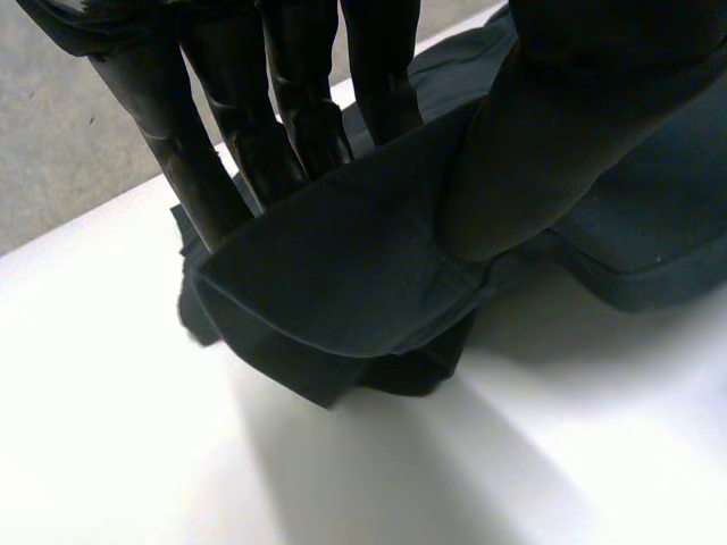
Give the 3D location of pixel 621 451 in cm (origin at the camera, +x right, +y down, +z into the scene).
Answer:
(8.9, 6.1, 15.4)

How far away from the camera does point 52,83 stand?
1.785 ft

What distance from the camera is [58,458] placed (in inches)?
9.34

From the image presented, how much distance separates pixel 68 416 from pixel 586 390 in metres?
0.281

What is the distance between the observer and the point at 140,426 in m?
0.238

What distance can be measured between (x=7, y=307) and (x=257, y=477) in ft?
1.279

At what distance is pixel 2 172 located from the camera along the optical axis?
0.556m

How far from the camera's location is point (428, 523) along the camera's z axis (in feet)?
0.510

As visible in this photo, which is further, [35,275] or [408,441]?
[35,275]

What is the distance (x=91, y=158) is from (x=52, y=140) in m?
0.046

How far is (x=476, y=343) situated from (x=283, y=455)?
3.97 inches

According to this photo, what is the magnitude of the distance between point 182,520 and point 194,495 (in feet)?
0.035

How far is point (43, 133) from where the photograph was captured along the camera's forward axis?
0.560 meters

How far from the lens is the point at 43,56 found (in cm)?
53.0

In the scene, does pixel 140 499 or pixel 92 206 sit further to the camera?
pixel 92 206

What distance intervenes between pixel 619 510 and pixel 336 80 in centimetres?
69.9

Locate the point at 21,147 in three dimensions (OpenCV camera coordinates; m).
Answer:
(-0.431, -0.163, 0.554)

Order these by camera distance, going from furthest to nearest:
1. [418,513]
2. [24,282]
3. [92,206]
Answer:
1. [92,206]
2. [24,282]
3. [418,513]

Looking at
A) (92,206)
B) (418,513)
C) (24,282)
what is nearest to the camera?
(418,513)

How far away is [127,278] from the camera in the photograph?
39.2 cm

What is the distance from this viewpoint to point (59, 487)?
22.1 centimetres

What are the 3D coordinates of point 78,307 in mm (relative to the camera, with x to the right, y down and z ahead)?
(-244, 26, 378)

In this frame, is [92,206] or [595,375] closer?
[595,375]
